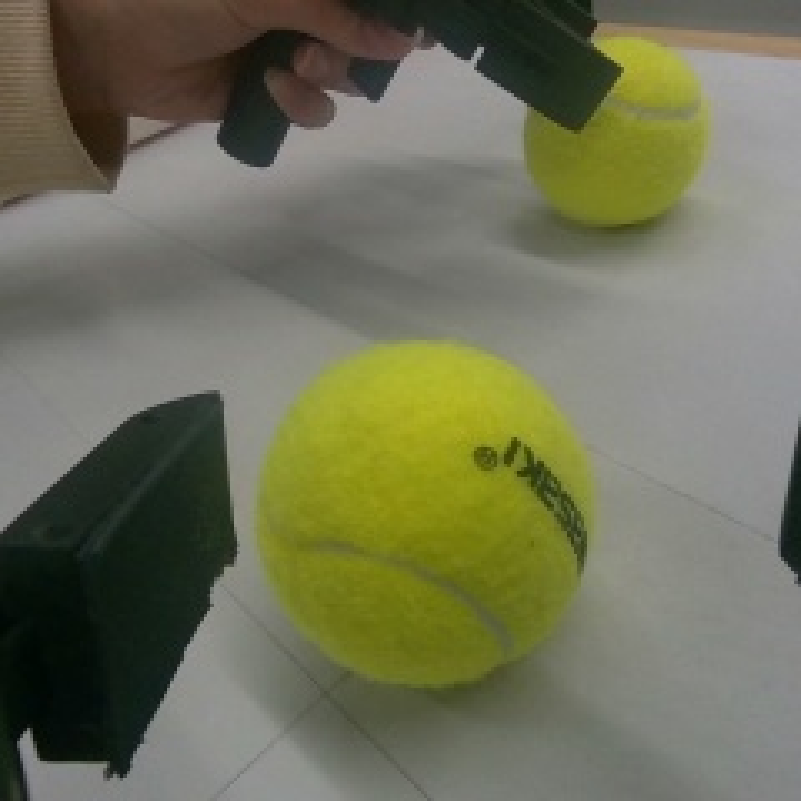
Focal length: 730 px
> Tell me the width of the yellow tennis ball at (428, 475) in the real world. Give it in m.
It measures about 0.059 metres.
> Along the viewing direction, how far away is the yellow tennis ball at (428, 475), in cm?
About 11.6 centimetres.
